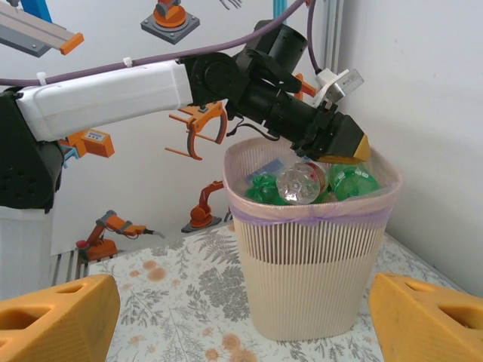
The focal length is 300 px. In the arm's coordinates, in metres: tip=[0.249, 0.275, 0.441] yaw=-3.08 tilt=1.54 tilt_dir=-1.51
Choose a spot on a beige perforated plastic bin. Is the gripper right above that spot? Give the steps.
Beige perforated plastic bin: pixel (309, 264)
Going straight down, the gripper lands: below the image
Offset right in the image ≈ 0.086 m
Offset up in the image ≈ 0.241 m
Image right, in the arm's axes = (cos(yaw), sin(yaw)) = (cos(-3.08), sin(-3.08)) = (-0.998, -0.062)
Image up, in the arm's axes = (-sin(yaw), cos(yaw)) = (0.062, -0.998)
Move = offset right * image right + offset up * image up = 0.086 * (-0.998, -0.062) + 0.241 * (0.062, -0.998) = (-0.071, -0.246) m
Goal = tip + move = (0.249, 0.275) + (-0.071, -0.246) = (0.178, 0.029) m
Distance to move = sqrt((-0.071)^2 + (-0.246)^2) = 0.256 m
Lined up (within 0.02 m)? 0.256 >= 0.02, so no
